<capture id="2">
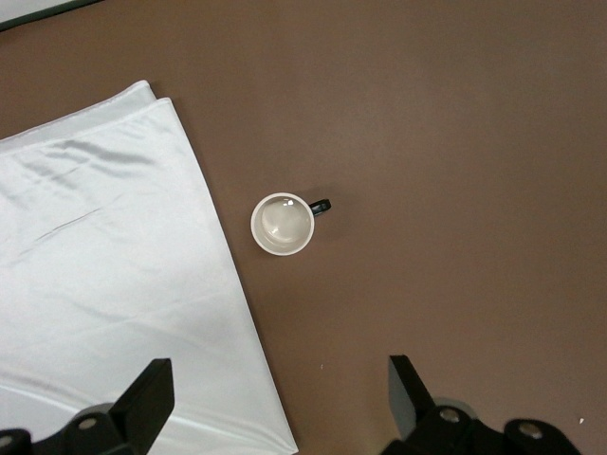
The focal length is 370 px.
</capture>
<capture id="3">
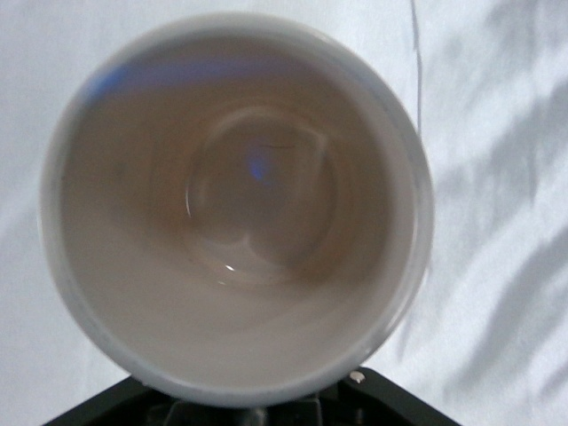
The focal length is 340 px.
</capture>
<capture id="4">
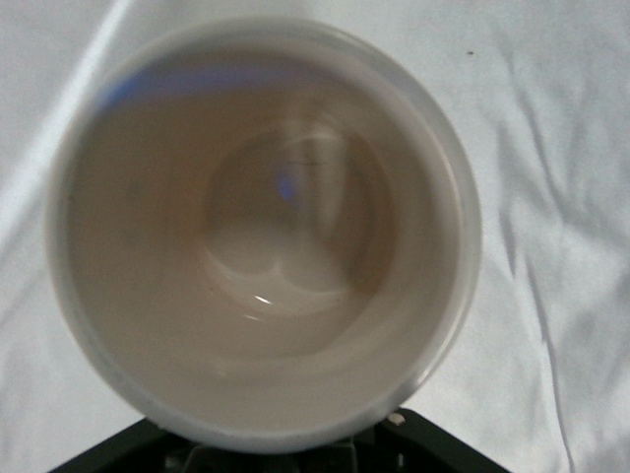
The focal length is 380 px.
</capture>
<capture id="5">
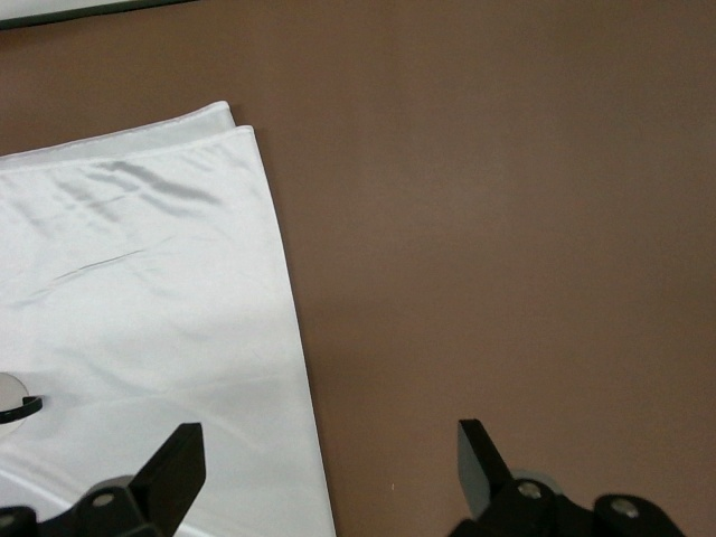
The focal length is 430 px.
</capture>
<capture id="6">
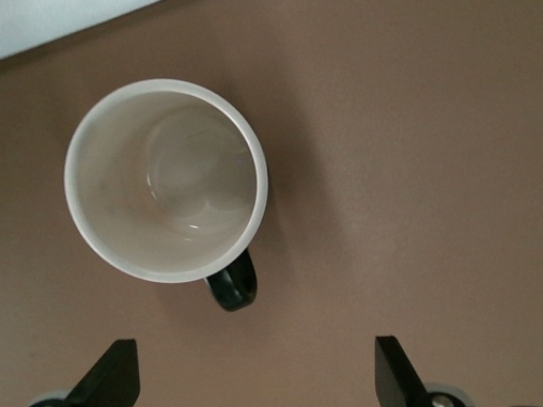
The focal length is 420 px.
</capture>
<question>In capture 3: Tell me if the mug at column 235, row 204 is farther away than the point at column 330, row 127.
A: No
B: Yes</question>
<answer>B</answer>
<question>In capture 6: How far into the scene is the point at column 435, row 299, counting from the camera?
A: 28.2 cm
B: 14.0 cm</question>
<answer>A</answer>
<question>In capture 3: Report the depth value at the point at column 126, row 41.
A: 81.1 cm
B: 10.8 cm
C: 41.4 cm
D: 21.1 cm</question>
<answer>D</answer>
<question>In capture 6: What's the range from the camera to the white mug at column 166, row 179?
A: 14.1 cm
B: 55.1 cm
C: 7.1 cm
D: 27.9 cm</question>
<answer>D</answer>
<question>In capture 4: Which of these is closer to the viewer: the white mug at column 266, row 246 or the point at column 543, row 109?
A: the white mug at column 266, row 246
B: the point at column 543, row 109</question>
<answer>A</answer>
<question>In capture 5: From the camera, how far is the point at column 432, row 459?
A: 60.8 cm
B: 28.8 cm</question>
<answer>A</answer>
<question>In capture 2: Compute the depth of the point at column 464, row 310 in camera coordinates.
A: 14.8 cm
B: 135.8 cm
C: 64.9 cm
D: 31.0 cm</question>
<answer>C</answer>
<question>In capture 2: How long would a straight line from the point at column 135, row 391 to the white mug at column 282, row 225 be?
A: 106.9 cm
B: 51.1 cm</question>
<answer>B</answer>
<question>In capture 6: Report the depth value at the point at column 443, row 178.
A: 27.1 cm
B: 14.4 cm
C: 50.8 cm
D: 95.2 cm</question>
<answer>A</answer>
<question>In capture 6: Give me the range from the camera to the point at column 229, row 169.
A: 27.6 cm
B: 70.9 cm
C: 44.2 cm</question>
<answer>A</answer>
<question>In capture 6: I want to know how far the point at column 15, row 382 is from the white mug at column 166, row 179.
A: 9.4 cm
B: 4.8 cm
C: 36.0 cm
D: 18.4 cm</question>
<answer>D</answer>
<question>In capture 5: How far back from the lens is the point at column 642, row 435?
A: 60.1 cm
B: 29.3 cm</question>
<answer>A</answer>
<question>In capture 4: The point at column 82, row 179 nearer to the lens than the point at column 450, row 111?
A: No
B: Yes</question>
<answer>B</answer>
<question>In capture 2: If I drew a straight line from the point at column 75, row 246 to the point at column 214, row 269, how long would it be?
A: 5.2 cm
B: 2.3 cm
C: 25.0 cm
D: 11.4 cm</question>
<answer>C</answer>
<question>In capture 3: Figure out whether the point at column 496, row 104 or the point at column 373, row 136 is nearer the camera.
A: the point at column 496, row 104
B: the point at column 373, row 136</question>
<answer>B</answer>
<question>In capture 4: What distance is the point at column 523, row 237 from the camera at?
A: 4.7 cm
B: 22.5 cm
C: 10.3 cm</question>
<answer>B</answer>
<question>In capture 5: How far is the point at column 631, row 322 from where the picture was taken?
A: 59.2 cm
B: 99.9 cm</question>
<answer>A</answer>
